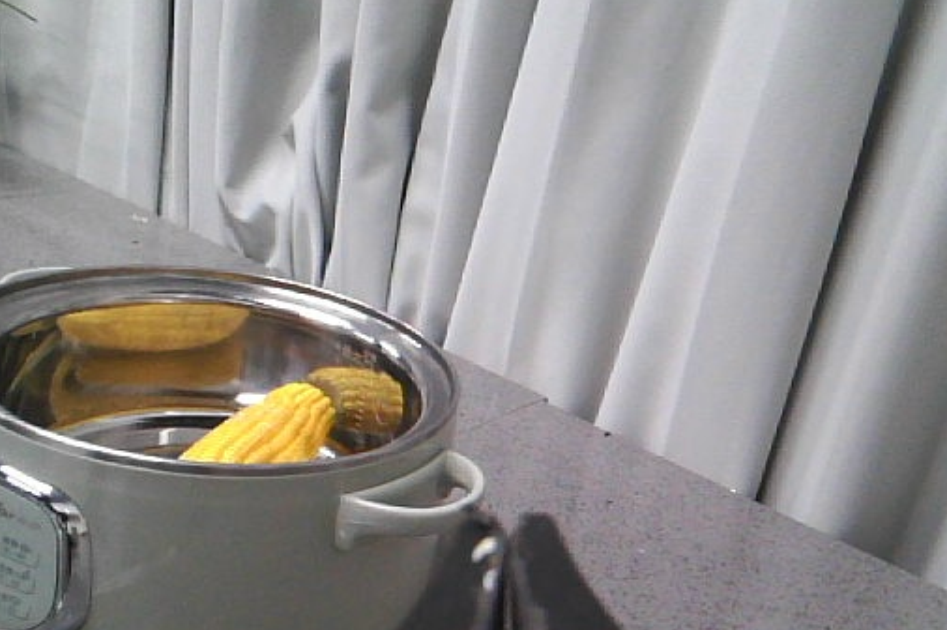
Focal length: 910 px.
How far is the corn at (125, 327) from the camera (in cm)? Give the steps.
Real span ≈ 9.9 cm
Edge pixels: (58, 327), (240, 327)
Span in the image = 240 - 58 = 182 px
Depth = focal length · real span / span in the image = 910 · 9.9 / 182 = 49.5 cm
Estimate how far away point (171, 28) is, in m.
1.05
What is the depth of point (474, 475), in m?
0.41
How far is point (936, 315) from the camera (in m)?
0.66
